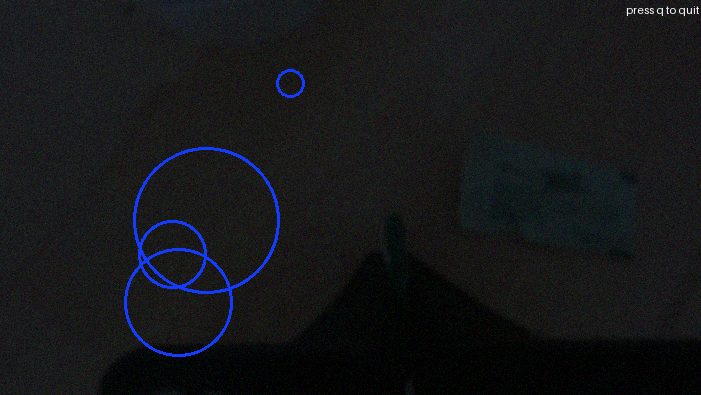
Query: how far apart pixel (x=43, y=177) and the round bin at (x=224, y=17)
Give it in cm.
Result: approximately 9.1cm
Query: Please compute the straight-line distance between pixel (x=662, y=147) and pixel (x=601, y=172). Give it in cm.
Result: approximately 2.4cm
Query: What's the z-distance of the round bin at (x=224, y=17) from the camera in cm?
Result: approximately 12.9cm
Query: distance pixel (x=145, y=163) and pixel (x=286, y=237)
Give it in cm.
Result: approximately 6.1cm
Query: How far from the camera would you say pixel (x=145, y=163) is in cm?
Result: approximately 13.1cm
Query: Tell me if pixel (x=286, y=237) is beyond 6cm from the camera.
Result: yes
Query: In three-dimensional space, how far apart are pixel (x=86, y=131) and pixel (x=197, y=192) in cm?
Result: approximately 5.1cm
